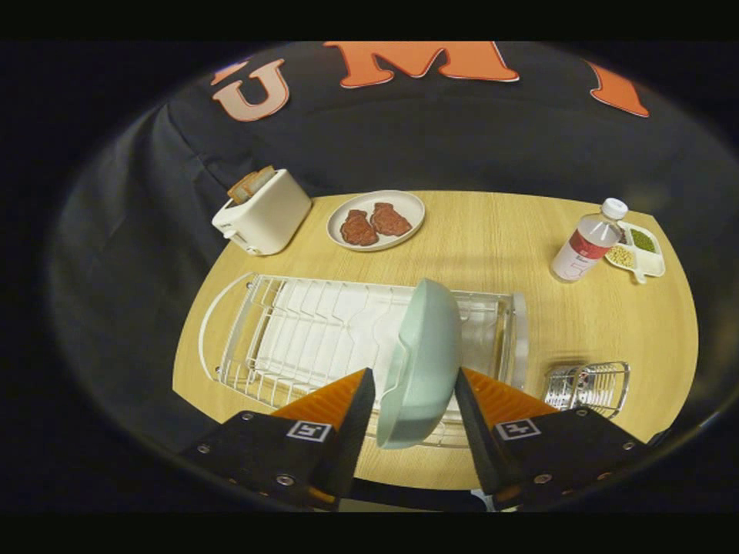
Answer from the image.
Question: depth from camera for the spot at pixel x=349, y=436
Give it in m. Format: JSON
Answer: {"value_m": 0.090}

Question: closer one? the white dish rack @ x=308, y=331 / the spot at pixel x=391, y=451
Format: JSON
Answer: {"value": "spot at pixel x=391, y=451"}

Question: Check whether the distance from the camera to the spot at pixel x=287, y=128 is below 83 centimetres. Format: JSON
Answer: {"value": true}

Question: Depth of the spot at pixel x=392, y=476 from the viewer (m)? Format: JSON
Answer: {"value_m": 0.258}

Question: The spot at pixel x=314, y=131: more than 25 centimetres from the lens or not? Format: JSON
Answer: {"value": true}

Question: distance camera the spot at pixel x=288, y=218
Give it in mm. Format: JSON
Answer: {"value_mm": 530}

